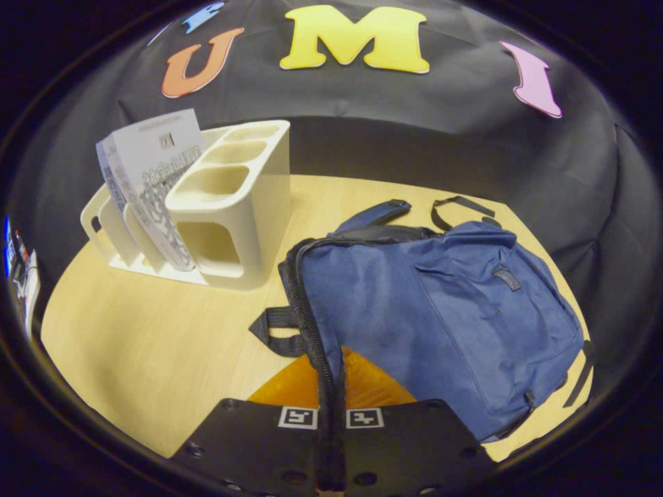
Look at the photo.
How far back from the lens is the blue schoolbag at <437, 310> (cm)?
23.1 cm
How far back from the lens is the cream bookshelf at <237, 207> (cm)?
20.5 cm
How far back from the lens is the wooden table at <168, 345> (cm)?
22.0 cm
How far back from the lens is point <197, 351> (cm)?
22.0 cm
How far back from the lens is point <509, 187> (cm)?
51.1 cm
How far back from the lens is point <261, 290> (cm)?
29.9 cm
